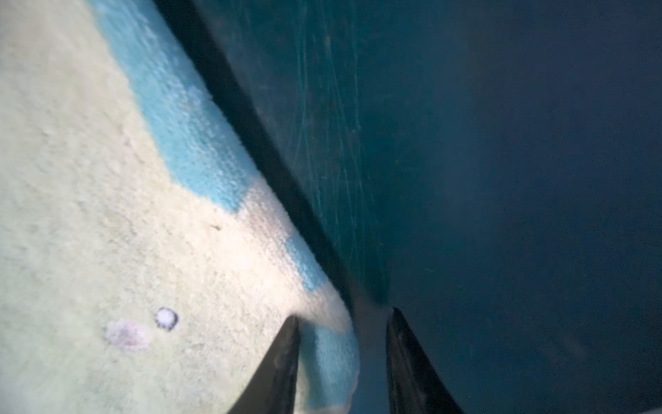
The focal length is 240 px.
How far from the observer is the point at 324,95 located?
0.074 meters

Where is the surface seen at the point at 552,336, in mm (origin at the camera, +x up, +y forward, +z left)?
(-54, 109, -99)

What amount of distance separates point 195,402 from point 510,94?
160 millimetres

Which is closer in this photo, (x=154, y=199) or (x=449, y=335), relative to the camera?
(x=154, y=199)

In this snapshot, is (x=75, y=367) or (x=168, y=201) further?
(x=75, y=367)

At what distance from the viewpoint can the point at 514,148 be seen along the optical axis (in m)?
0.081

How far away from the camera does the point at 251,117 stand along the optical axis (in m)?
0.075

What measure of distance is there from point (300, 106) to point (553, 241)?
0.106m

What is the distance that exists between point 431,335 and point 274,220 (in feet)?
0.277

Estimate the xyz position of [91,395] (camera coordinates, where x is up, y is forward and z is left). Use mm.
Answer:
(-72, 100, 98)

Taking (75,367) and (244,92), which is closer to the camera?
(244,92)

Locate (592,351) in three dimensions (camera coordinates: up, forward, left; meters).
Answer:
(-0.062, 0.112, -0.120)

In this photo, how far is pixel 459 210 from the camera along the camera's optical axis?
88mm

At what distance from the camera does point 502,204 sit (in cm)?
8.7

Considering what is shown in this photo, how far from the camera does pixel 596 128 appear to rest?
0.258 ft

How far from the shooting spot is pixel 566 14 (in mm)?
68

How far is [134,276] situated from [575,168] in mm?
158

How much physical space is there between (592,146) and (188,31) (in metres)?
0.133

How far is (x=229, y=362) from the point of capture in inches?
3.78

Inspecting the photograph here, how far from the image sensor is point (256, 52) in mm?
69

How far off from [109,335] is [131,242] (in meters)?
0.040
